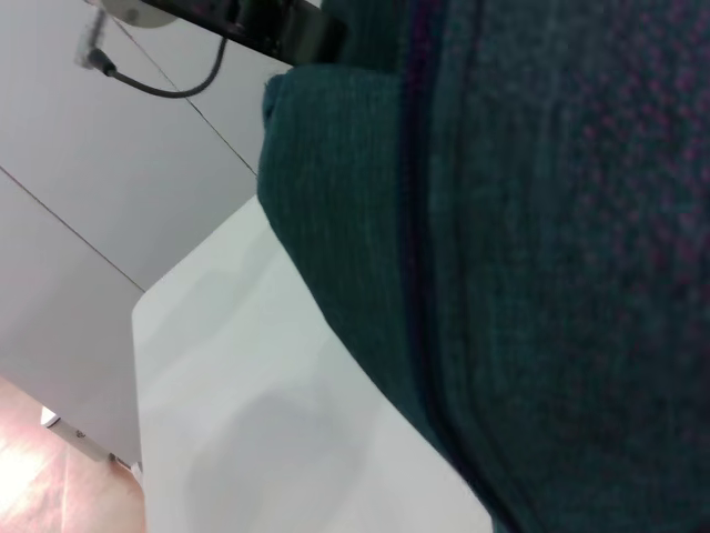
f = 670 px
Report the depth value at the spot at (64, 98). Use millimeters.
approx. 1369 millimeters

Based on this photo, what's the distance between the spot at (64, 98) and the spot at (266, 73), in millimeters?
approx. 410 millimeters

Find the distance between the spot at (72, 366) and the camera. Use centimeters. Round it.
approx. 159 centimeters

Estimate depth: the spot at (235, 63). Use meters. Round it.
approx. 1.43 meters

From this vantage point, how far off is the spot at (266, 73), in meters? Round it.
approx. 1.45 meters

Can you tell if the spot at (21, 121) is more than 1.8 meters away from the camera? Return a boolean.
false

